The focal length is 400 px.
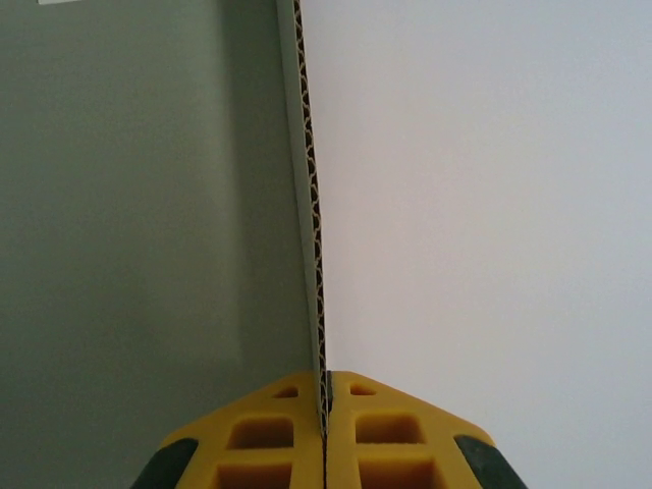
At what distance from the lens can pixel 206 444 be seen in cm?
6.3

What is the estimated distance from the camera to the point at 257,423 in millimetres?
72

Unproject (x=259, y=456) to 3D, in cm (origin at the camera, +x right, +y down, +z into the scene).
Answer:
(-1.0, 3.2, 6.0)

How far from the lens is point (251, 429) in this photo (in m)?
0.072

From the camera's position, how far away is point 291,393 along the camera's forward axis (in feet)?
0.267

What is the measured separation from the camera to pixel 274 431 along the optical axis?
7.3cm

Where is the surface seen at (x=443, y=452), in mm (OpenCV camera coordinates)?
(17, 31, 59)

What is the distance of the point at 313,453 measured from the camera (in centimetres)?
6.0

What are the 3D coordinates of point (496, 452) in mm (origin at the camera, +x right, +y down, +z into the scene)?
(25, 31, 59)

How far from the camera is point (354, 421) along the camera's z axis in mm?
70

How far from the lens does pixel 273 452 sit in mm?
61

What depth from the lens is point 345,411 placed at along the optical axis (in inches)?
2.85
